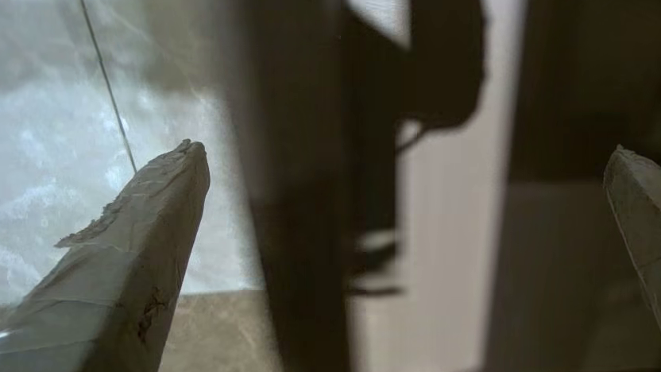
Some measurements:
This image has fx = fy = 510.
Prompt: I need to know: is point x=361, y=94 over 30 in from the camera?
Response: Nope

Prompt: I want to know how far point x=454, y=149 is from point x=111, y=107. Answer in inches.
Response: About 16.9 in

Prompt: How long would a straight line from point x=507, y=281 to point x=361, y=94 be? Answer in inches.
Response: About 7.3 in

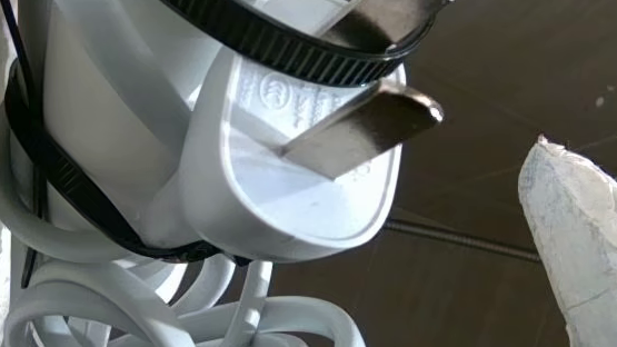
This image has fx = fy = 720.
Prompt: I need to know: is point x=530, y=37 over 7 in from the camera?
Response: Yep

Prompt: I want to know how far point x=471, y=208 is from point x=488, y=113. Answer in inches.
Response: About 11.5 in

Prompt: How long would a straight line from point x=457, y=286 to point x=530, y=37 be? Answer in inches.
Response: About 23.5 in

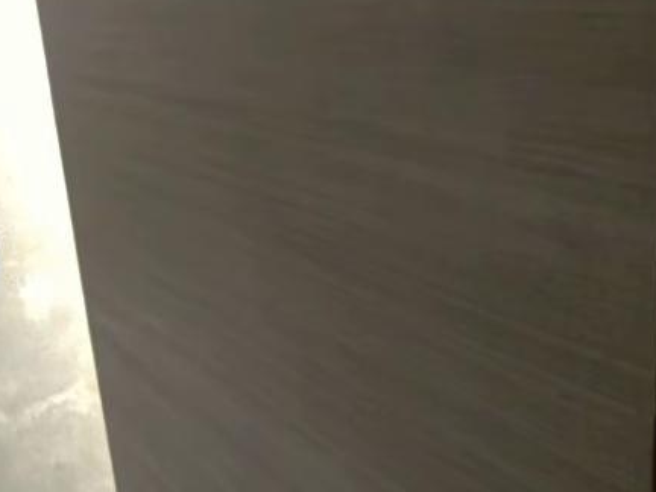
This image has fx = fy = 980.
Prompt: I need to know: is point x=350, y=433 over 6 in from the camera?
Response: Yep

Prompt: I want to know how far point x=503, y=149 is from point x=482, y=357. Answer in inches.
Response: About 1.4 in

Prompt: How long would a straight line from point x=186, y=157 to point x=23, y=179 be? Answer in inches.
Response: About 13.9 in

